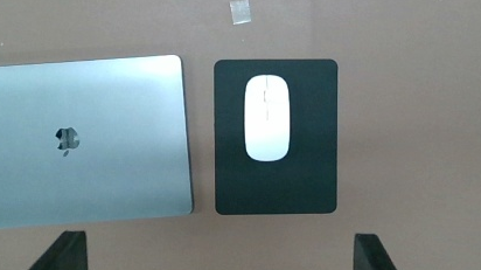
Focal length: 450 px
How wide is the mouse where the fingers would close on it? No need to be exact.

0.06 meters

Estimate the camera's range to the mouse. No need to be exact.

0.60 meters

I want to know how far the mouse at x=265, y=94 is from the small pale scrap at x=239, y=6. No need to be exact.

0.12 meters

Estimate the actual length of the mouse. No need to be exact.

0.11 meters

